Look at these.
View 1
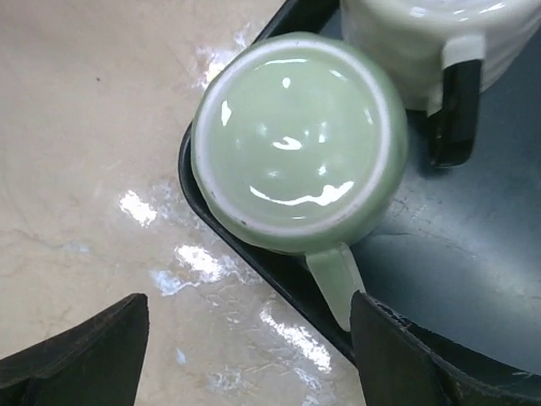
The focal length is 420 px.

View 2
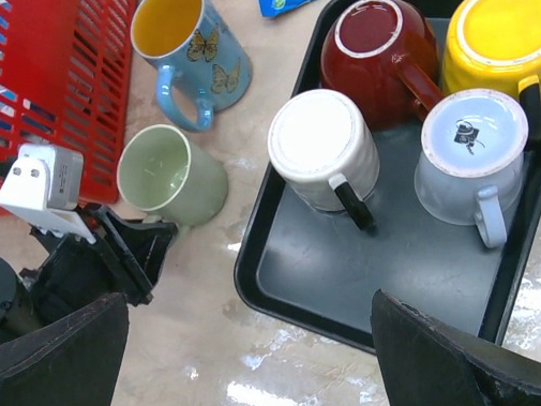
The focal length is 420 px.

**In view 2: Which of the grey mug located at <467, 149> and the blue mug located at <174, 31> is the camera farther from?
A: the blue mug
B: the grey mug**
A

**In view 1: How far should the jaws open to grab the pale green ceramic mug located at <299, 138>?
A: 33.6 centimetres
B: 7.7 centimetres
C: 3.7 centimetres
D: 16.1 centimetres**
B

